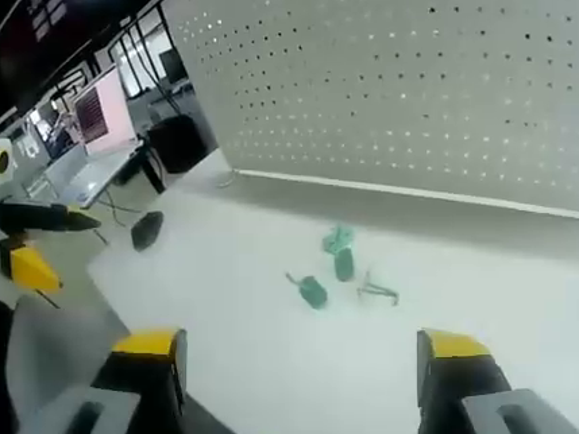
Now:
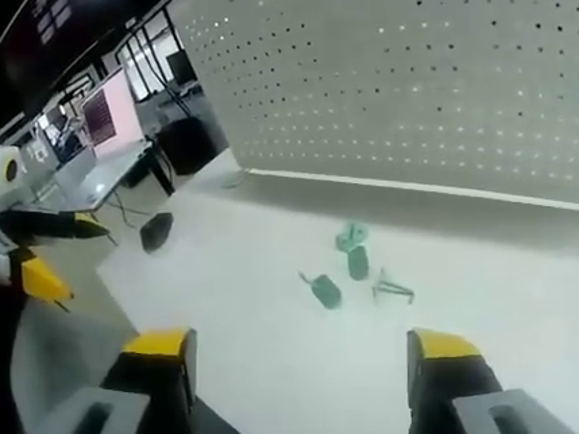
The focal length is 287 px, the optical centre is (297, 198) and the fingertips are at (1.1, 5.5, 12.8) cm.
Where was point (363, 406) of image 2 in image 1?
[350, 406]
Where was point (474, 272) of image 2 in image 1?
[459, 276]
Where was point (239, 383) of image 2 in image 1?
[228, 381]
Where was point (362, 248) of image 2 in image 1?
[348, 250]
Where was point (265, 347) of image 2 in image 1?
[253, 346]
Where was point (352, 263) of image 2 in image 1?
[339, 265]
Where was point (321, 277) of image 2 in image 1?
[308, 279]
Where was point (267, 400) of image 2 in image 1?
[256, 399]
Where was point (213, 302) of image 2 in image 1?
[202, 301]
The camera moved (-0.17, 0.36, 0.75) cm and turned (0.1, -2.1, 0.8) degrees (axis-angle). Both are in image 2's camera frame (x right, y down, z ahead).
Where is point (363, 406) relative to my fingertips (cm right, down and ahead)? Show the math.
In image 1: (350, 406)
Lens distortion: too large to triangulate
Depth by eye ≈ 19.6 cm
Right of the camera ≈ 5.8 cm
Down from the camera ≈ 18.1 cm
Offset = (right, down, depth) - fingertips = (5.8, 18.1, 19.6) - (1.1, 5.5, 12.8) = (4.7, 12.6, 6.8) cm
Is that point where the fingertips would close? no
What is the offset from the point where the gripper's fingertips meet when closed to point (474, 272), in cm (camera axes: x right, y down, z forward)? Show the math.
In image 1: (459, 276)
Lens distortion: too large to triangulate
Depth by eye ≈ 26.2 cm
Right of the camera ≈ 19.3 cm
Down from the camera ≈ 8.1 cm
Offset = (right, down, depth) - fingertips = (19.3, 8.1, 26.2) - (1.1, 5.5, 12.8) = (18.2, 2.6, 13.4) cm
Is that point where the fingertips would close? no
